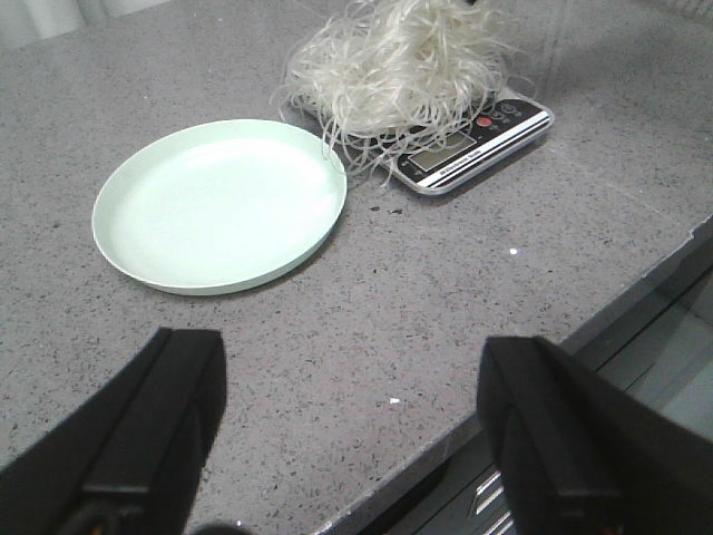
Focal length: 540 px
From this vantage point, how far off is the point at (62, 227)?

Around 41.7 cm.

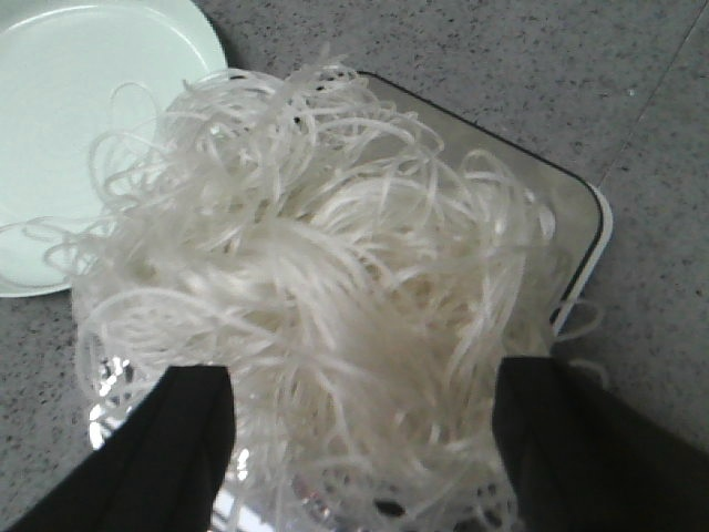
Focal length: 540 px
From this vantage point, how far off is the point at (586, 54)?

Around 28.4 cm.

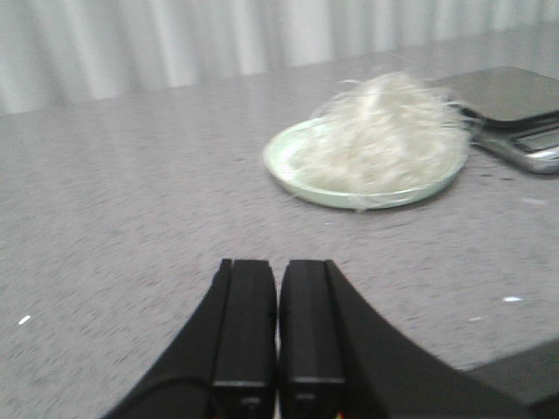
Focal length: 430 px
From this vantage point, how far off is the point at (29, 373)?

Around 24.6 cm.

